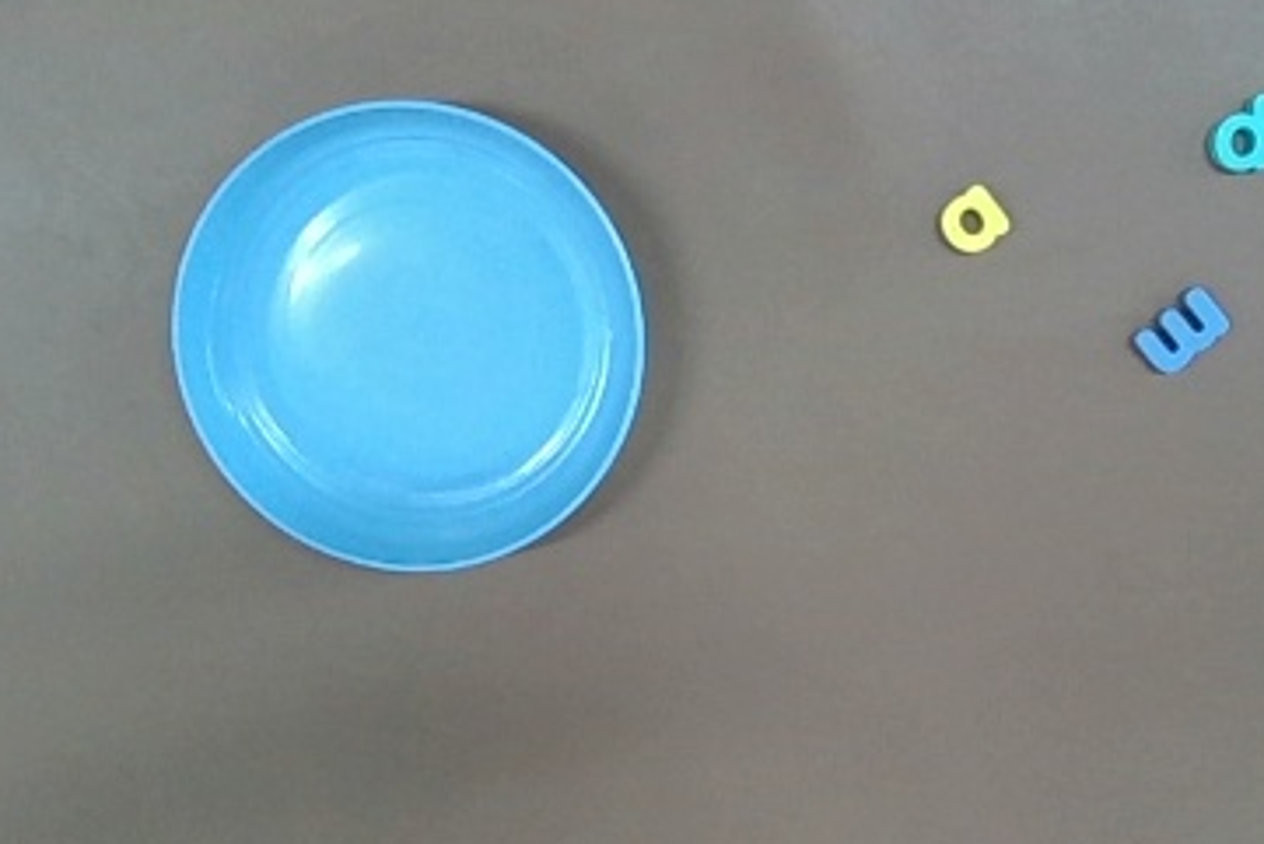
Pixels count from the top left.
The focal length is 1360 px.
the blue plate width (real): 197 mm
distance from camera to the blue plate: 585 mm
